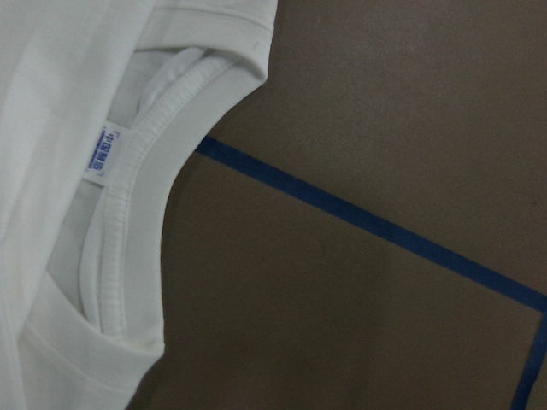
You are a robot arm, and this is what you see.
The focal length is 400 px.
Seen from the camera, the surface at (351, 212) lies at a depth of 0.21 m.
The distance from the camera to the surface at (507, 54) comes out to 0.23 m.
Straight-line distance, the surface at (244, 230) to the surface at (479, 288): 0.14 m.
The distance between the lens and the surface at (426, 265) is 0.22 m.
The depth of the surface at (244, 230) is 0.20 m.
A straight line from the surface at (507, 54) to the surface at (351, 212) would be 0.13 m long.
